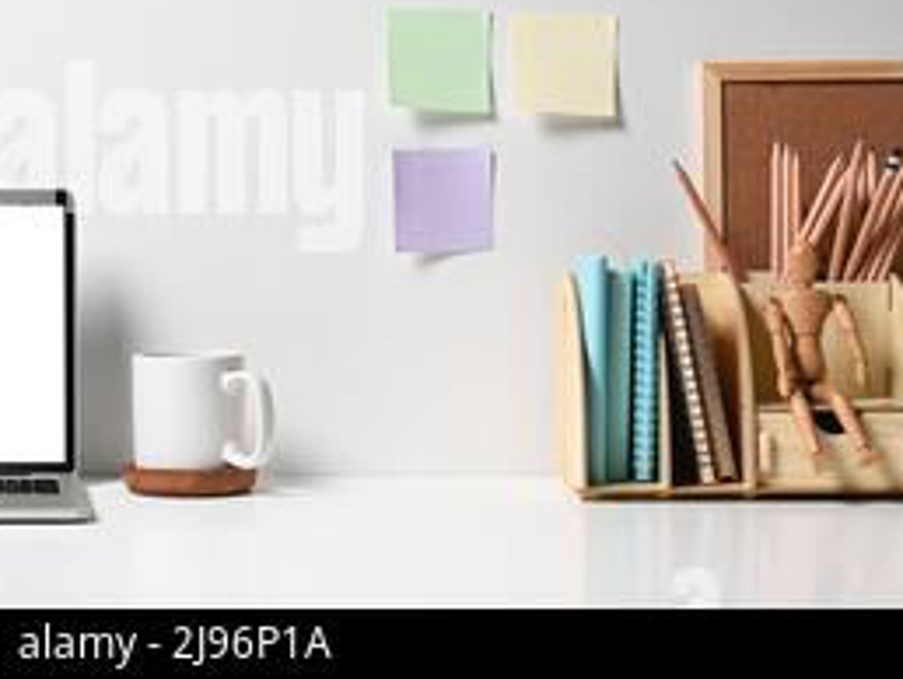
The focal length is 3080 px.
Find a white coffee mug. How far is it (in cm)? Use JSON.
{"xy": [201, 411], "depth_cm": 214.8}
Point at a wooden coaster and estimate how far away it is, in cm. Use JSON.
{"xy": [187, 481], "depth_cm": 213.7}
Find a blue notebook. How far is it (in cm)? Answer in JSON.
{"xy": [596, 362], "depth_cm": 213.9}
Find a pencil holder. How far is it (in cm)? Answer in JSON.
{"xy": [768, 407], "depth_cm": 211.7}
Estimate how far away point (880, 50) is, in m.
2.261
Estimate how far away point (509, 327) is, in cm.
226.1
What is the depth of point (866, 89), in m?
2.253
